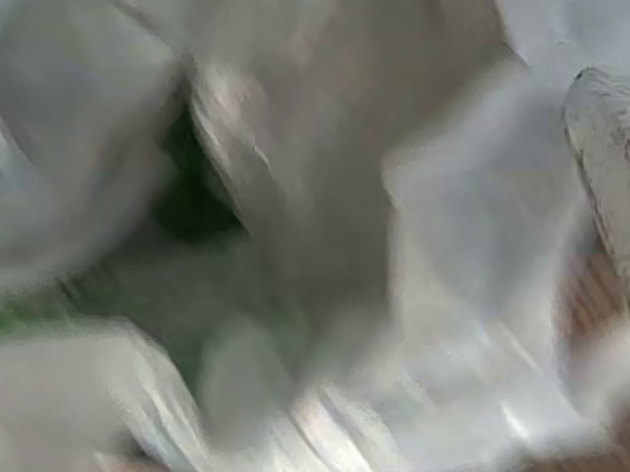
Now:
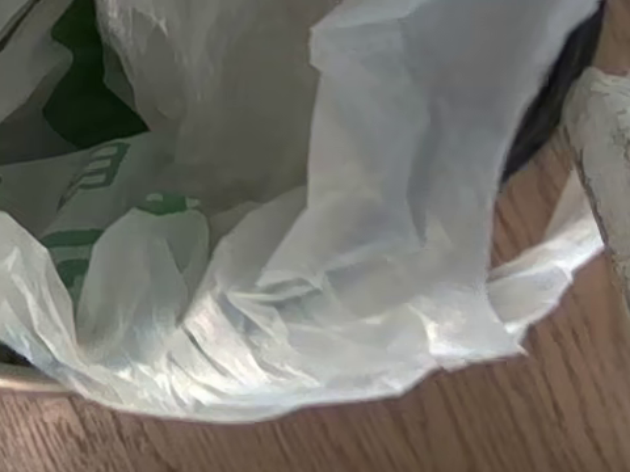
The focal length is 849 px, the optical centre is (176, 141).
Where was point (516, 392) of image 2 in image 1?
out of view
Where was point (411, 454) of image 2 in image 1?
out of view
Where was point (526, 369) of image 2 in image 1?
out of view
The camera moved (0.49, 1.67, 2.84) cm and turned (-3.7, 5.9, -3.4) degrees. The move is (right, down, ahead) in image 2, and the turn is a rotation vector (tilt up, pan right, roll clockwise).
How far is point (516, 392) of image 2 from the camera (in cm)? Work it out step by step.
In image 1: out of view, so can't triangulate
Estimated depth ≈ 40.6 cm
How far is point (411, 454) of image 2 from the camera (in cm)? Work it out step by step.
In image 1: out of view, so can't triangulate
Estimated depth ≈ 42.7 cm
